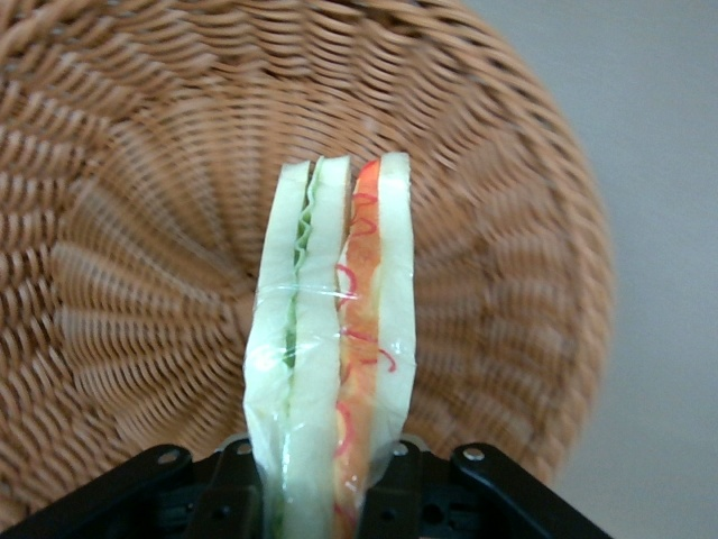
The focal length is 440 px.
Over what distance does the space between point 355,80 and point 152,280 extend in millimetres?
134

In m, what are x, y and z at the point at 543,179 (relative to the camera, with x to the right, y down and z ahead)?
(0.071, -0.038, 0.170)

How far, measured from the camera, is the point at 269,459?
0.358ft

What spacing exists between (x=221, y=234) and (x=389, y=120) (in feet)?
0.312

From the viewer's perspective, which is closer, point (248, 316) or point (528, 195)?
point (528, 195)

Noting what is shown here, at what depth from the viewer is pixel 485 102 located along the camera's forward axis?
16.4 cm

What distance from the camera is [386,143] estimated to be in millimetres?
202

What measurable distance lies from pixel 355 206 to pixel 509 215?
0.083m

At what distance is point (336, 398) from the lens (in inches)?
4.47

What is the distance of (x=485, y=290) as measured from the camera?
0.214 meters

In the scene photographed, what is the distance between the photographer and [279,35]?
0.571 feet

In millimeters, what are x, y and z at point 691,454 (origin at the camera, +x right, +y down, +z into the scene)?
(187, 101, 246)

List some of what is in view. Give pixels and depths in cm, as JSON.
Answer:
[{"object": "sandwich", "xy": [338, 326], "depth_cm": 12.2}, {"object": "basket", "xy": [135, 225], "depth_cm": 20.6}]

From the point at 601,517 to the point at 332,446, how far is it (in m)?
0.231

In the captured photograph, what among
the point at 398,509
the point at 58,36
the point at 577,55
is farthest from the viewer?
the point at 577,55

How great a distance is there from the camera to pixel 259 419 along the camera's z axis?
11.3cm

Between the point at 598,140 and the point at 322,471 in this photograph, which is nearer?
the point at 322,471

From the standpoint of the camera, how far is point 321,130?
0.201 m
